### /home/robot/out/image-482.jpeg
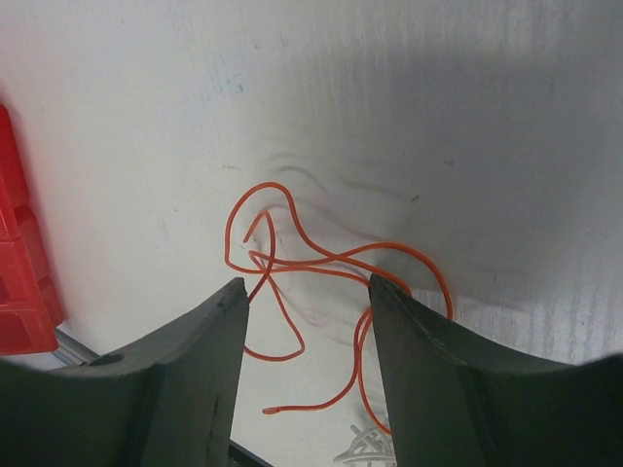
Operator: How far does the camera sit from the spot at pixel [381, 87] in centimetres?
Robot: ~11.3 centimeters
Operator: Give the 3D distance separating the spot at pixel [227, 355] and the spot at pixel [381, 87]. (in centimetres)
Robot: ~9.2 centimeters
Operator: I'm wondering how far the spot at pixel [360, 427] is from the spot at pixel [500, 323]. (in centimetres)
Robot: ~11.9 centimeters
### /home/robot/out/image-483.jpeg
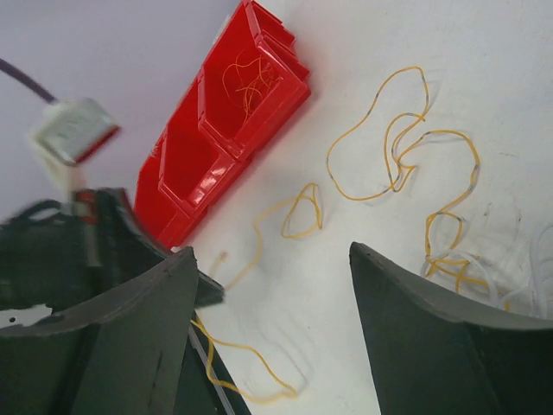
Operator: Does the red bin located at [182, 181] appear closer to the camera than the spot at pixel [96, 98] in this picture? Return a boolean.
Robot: true
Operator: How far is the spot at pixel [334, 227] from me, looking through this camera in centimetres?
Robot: ~28.5 centimeters
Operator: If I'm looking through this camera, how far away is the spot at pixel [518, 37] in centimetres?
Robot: ~20.8 centimeters
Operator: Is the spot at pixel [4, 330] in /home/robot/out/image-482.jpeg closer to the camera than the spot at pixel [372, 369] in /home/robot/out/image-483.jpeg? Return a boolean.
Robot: false
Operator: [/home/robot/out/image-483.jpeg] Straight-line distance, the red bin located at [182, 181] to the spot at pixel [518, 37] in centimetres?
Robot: ~40.2 centimeters
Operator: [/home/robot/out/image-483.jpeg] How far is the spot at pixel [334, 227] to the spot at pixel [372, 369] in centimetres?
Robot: ~17.1 centimeters
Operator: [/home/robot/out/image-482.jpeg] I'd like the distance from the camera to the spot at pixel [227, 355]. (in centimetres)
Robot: ~11.1 centimeters
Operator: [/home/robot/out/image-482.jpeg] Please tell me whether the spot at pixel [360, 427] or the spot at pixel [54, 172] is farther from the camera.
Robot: the spot at pixel [54, 172]
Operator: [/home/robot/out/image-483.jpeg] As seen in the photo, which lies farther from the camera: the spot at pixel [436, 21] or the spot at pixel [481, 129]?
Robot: the spot at pixel [436, 21]
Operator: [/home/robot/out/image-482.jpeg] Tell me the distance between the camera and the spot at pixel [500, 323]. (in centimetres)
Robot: ~12.8 centimeters
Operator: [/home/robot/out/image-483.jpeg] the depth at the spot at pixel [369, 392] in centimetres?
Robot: ~21.5 centimeters
